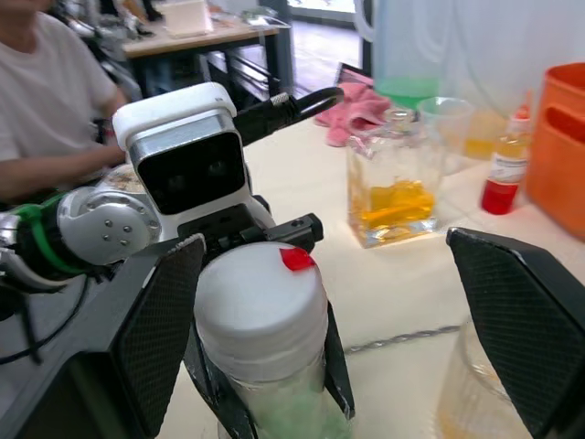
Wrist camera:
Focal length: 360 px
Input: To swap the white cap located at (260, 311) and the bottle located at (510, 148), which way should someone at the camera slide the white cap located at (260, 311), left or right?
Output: Right
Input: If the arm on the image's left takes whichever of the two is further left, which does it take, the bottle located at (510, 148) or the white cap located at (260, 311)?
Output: The white cap
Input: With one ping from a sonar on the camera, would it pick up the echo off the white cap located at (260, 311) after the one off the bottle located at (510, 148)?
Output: No
